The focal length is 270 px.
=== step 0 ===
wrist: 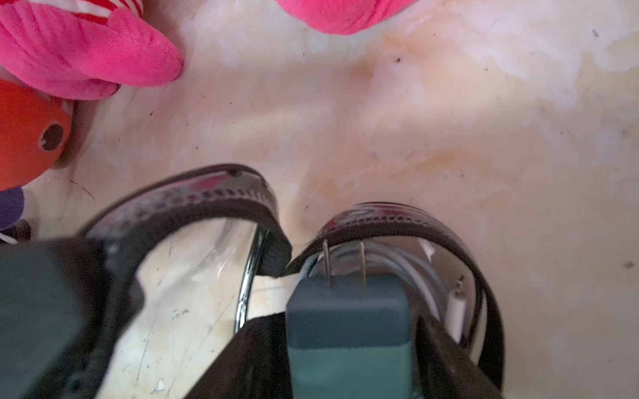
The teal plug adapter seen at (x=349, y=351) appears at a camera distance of 8 centimeters.
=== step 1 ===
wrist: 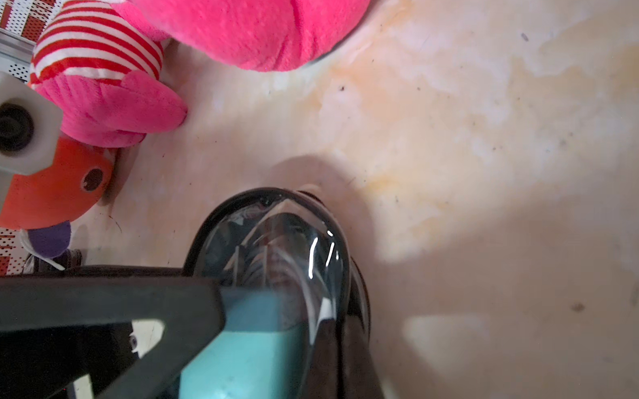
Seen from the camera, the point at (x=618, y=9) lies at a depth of 7 centimeters.
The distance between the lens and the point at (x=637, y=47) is 7 centimeters.
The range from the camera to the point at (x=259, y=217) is 11 centimeters.
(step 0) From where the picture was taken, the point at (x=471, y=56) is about 11 centimeters away.
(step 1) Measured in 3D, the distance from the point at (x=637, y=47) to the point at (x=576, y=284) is 6 centimeters.
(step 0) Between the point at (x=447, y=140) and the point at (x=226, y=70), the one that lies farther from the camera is the point at (x=226, y=70).
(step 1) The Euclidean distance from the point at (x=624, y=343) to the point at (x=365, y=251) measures 7 centimeters.
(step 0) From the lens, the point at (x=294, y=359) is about 8 centimeters away.
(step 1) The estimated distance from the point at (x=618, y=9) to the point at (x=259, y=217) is 13 centimeters.
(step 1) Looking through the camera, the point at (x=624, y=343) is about 6 centimeters away.
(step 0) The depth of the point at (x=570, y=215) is 9 centimeters.
